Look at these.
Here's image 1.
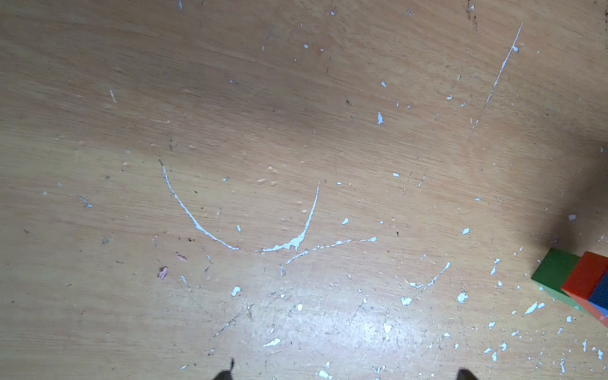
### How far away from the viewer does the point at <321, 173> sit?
205 millimeters

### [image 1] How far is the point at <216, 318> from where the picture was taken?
207 millimeters

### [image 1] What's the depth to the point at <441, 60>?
206 millimeters

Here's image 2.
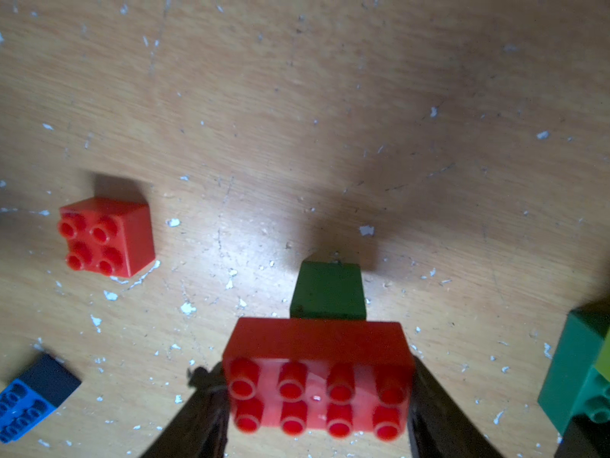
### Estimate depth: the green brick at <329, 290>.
113 millimeters

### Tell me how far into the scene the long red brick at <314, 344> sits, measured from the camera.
83 millimeters

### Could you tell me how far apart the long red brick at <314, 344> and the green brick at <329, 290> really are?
32 millimeters

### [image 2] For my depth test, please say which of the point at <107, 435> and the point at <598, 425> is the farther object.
the point at <107, 435>

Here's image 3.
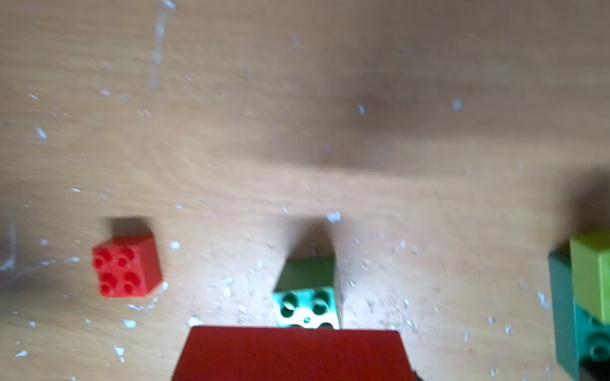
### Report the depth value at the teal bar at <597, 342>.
163 millimeters

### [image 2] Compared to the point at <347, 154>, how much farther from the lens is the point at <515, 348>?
24 millimeters

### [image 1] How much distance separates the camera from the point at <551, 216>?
227 millimeters

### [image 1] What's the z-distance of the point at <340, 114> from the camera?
202 millimeters

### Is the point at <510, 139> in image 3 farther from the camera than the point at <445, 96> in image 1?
no

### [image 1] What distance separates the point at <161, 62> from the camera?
190 millimeters

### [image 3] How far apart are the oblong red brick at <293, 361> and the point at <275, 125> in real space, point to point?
126 millimeters

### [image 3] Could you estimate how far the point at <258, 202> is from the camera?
192 millimeters

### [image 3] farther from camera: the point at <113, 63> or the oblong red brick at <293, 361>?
the point at <113, 63>

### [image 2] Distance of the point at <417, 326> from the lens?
143 millimeters

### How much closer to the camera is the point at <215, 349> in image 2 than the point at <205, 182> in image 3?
27 millimeters

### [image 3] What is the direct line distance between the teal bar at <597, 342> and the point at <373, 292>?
106 millimeters

